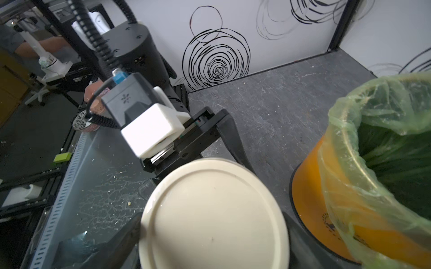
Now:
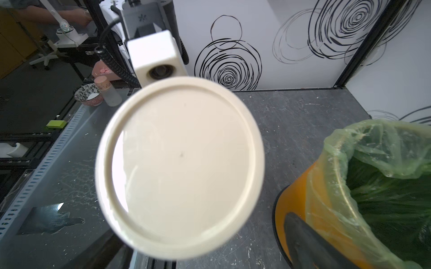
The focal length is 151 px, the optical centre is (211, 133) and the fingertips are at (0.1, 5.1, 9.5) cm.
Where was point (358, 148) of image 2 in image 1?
[366, 113]
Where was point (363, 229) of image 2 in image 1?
[386, 198]
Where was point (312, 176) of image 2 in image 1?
[323, 153]
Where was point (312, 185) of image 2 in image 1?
[324, 163]
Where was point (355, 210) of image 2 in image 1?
[374, 180]
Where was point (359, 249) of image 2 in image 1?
[385, 220]
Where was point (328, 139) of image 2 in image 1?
[332, 111]
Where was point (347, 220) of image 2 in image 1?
[367, 193]
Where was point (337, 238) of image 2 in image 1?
[360, 212]
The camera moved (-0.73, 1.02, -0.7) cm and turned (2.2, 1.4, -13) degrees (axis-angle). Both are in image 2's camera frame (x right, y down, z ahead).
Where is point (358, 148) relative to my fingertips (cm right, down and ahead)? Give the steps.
In image 1: (366, 113)
Lens distortion: small
Without the rotation = (366, 113) rotated by (-2.2, -1.4, 13) degrees = (359, 153)
Disparity in y = 153 − 148 = 5 px, too small to triangulate
Depth by eye ≈ 22.9 cm
Right of the camera ≈ 22.6 cm
Down from the camera ≈ 2.1 cm
Offset = (right, down, depth) − fingertips = (22.6, 2.1, 22.9) − (0.1, 5.1, 9.5) = (22.5, -3.0, 13.4) cm
Between the fingers? no
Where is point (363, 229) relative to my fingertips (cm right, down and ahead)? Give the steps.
In image 1: (386, 198)
Lens distortion: small, but non-square pixels can throw off triangulation
Depth by eye ≈ 15.7 cm
Right of the camera ≈ 16.0 cm
Down from the camera ≈ 9.3 cm
Offset = (right, down, depth) − fingertips = (16.0, 9.3, 15.7) − (0.1, 5.1, 9.5) = (15.9, 4.2, 6.2) cm
Between the fingers? no
